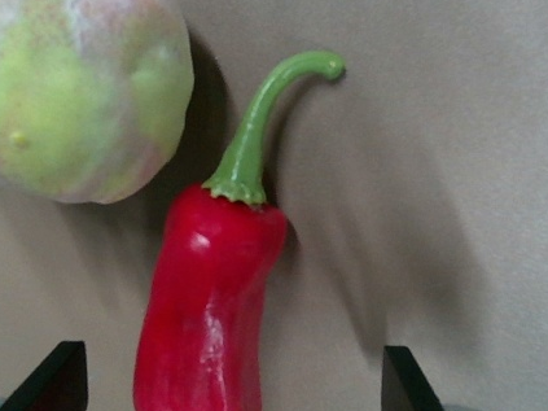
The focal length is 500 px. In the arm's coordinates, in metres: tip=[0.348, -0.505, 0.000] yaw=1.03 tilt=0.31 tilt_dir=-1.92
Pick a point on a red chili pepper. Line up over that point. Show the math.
Red chili pepper: at (206, 353)
Where the gripper would land: (235, 374)
Error right in the picture ≈ 0.004 m
Error up in the picture ≈ 0.023 m
Picture right, in the arm's axes = (cos(yaw), sin(yaw)) = (cos(1.03), sin(1.03)) = (0.515, 0.857)
Picture up, in the arm's axes = (-sin(yaw), cos(yaw)) = (-0.857, 0.515)
Move = error right × picture right + error up × picture up = 0.004 × (0.515, 0.857) + 0.023 × (-0.857, 0.515) = (-0.018, 0.015) m
Target = tip + move = (0.348, -0.505) + (-0.018, 0.015) = (0.330, -0.490) m
Length of the move = √((-0.018)² + 0.015²) = 0.023 m
Already lined up (within 0.02 m)? 0.023 ≥ 0.02, so no
